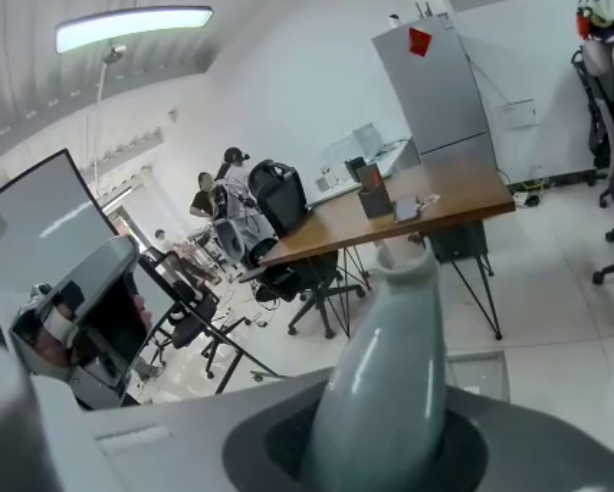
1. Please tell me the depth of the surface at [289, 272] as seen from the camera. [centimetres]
134.7 centimetres
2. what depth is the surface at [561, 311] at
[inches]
21.5 inches
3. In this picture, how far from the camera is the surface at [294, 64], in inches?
74.8 inches
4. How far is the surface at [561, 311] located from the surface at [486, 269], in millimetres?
506 millimetres
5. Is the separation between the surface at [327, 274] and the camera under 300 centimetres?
Yes
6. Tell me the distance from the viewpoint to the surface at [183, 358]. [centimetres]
247.9 centimetres
